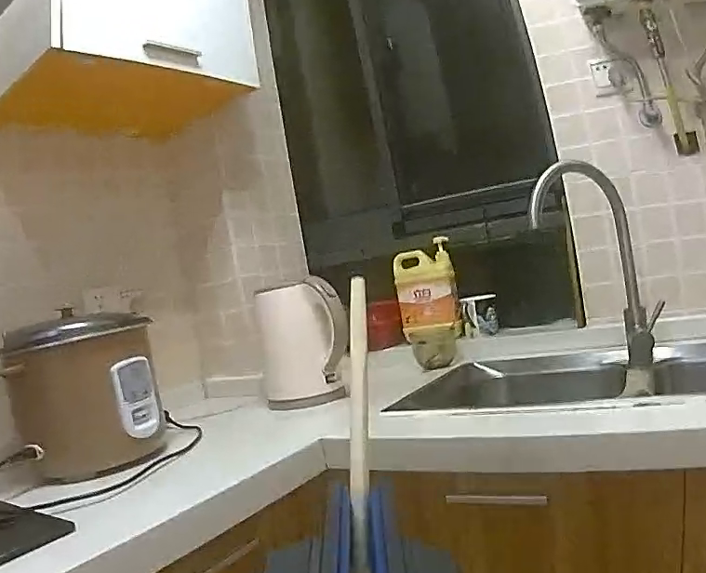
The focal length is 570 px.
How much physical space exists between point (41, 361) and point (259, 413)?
0.451 metres

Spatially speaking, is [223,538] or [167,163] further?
[167,163]

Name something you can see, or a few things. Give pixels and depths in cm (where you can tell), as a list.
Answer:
- chopstick (356, 410)
- white table (643, 410): 64.7 cm

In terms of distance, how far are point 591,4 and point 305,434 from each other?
0.988 m

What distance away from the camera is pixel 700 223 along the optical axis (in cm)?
101.6

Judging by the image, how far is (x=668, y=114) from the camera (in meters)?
1.016

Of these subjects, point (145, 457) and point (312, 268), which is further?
point (312, 268)

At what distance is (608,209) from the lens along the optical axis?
112.0 centimetres

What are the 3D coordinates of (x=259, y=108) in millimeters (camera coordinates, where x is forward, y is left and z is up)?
(1443, 244, 472)

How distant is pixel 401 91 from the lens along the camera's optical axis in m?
1.404

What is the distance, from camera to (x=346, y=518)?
0.106 meters

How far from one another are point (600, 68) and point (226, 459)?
3.475ft

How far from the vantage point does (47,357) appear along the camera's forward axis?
2.456ft

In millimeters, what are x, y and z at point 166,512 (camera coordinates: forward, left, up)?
(587, 213, -250)

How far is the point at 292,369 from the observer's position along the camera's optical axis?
3.486 feet

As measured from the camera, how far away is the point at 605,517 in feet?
2.028

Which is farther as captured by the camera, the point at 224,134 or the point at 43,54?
the point at 224,134

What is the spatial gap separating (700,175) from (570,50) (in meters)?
0.385
